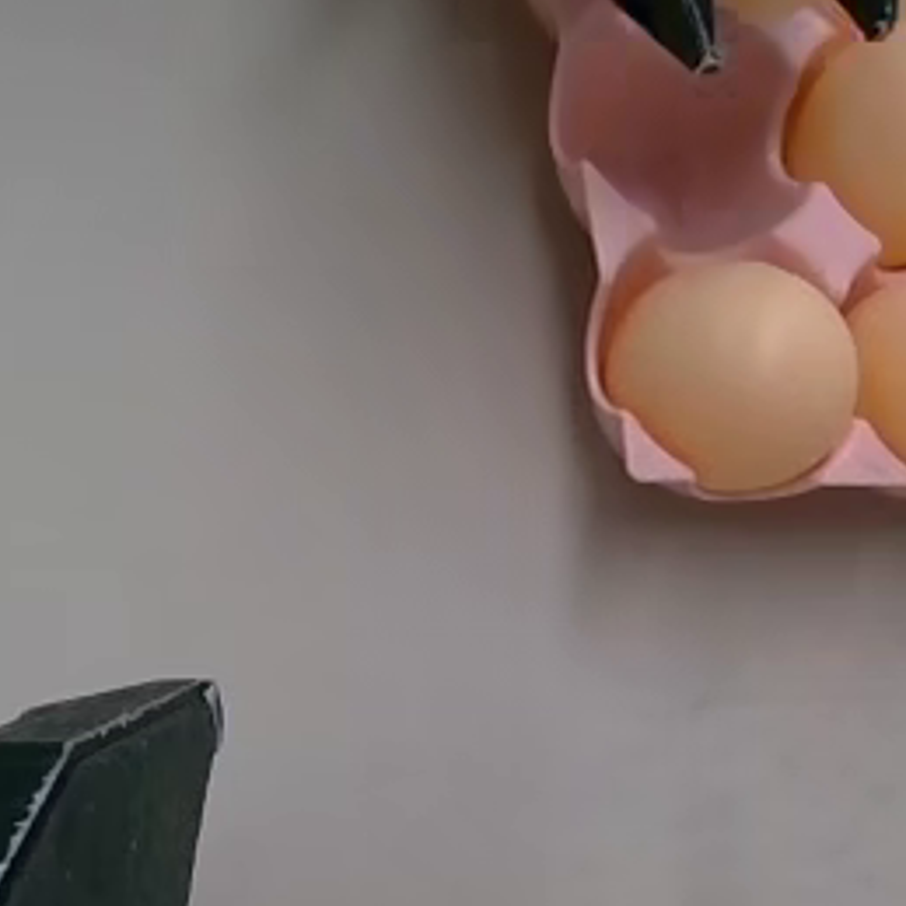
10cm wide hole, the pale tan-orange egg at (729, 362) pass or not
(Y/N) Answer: Y.
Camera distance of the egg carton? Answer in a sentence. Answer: The distance between the lens and the egg carton is 24.4cm.
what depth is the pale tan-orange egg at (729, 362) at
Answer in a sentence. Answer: The camera is separated from the pale tan-orange egg at (729, 362) by 21.7cm.
